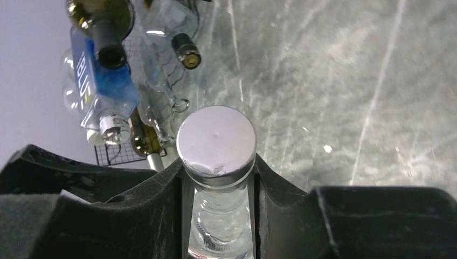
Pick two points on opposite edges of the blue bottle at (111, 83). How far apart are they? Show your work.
True span: about 7.7 cm
Opposite edges: (77, 87), (131, 81)
Span in pixels = sqrt((131 - 77)^2 + (87 - 81)^2) = 54 px
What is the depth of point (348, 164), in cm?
19.7
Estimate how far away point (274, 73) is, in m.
0.259
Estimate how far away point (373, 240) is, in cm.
3.0
